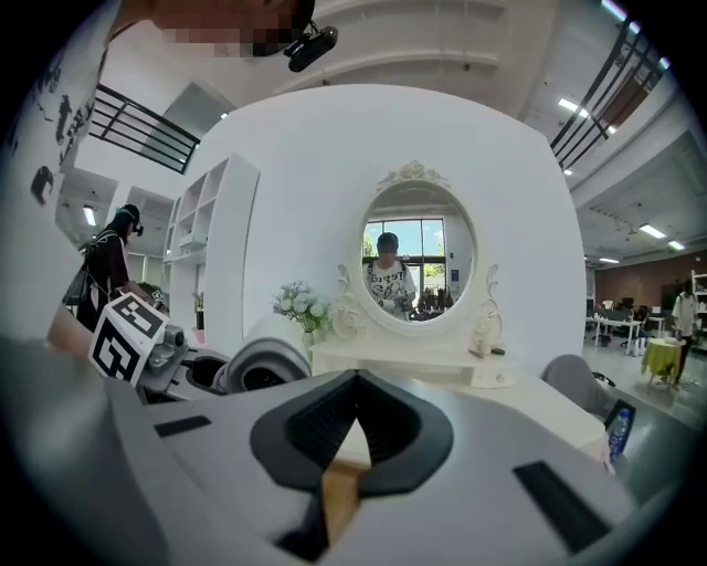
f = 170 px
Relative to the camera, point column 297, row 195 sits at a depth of 79.0 cm.
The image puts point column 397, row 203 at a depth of 63.4 cm.
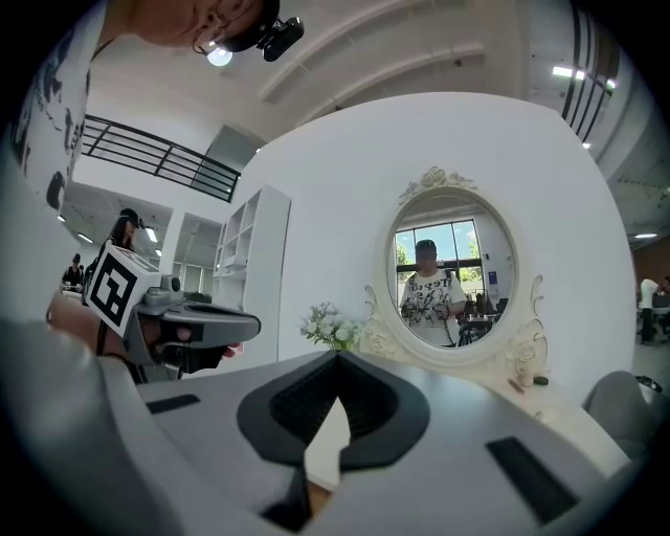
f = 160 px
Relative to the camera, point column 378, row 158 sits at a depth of 69.3 cm.
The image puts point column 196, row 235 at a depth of 265.9 cm.
